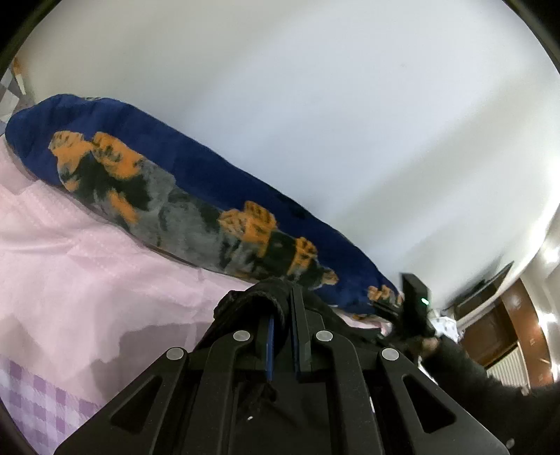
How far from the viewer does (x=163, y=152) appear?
0.644 ft

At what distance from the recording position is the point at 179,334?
0.650 ft

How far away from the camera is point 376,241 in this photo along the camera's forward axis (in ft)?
1.75

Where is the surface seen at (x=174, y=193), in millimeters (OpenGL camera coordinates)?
(-111, 45, -208)

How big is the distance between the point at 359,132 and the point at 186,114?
287 mm

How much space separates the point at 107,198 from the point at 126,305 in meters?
0.11

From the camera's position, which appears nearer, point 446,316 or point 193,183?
point 193,183

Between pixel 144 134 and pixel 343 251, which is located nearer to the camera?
pixel 144 134

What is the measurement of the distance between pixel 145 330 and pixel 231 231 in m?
0.15

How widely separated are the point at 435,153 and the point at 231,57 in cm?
43.3

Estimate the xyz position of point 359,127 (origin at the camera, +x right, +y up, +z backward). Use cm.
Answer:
(13.6, 18.7, -31.8)

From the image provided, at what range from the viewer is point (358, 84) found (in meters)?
0.26

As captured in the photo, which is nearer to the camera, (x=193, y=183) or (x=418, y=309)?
(x=193, y=183)

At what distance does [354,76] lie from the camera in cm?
25.2

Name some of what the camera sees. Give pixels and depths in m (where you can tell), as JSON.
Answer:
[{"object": "radiator", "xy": [507, 367]}, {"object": "rolled blue blanket", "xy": [196, 174], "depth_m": 0.219}, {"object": "white wall", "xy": [350, 122], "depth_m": 0.311}, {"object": "black pants", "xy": [252, 298], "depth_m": 0.098}]

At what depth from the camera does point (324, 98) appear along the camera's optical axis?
0.28 metres

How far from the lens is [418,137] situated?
329mm

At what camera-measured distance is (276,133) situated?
31.8 centimetres
